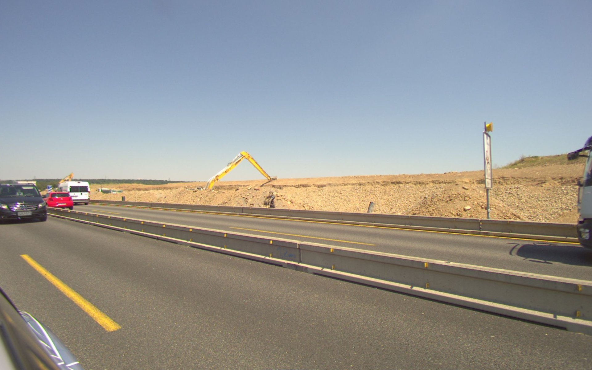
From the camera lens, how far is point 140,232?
1008 cm

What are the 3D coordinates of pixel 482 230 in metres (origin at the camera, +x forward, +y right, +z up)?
(9.83, 6.09, -1.43)

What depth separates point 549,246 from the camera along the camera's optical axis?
764 cm

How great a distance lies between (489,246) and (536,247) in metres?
1.07

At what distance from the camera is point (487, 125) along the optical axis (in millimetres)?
11409

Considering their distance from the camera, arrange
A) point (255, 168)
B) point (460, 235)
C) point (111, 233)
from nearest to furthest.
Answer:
point (460, 235) < point (111, 233) < point (255, 168)

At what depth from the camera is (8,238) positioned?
32.9ft

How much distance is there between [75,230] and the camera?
11919 millimetres

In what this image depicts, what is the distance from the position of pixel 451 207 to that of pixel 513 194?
2122 centimetres

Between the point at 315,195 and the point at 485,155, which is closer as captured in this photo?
the point at 485,155

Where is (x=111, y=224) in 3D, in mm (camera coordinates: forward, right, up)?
(11935, -6974, -1540)

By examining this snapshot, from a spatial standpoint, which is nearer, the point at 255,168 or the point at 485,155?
the point at 485,155

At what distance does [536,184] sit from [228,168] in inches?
1594

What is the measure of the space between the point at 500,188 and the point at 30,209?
130 feet

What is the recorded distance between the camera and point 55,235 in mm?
10653

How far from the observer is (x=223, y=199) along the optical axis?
89.5 ft

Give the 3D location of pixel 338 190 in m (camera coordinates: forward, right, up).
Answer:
(46.23, 7.05, -0.92)

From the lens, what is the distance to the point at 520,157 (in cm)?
5524

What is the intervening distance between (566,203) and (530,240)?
84.7ft

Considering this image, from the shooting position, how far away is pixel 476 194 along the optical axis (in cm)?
1604

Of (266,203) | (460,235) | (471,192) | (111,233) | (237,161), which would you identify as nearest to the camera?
(460,235)

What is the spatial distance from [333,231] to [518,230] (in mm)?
5546
